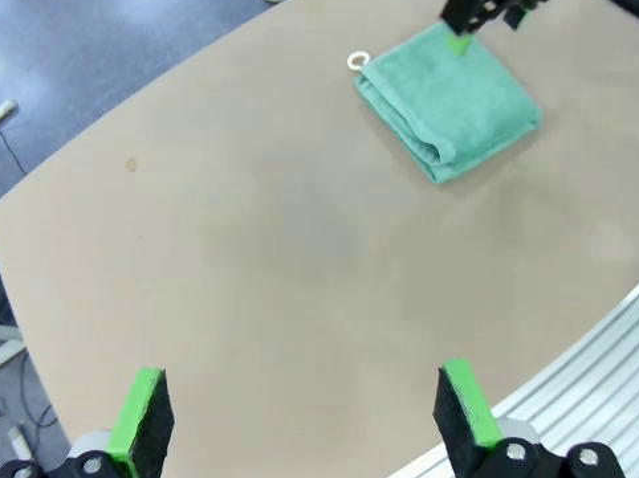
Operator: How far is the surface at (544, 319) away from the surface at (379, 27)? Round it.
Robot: 44 centimeters.
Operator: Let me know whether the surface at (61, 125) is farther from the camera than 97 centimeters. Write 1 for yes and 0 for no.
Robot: 1
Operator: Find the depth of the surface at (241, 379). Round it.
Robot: 52 centimeters.
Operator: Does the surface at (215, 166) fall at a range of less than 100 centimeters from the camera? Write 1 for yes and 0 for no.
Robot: 1
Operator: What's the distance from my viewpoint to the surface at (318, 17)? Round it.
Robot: 64 centimeters.
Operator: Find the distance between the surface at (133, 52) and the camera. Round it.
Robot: 173 centimeters.
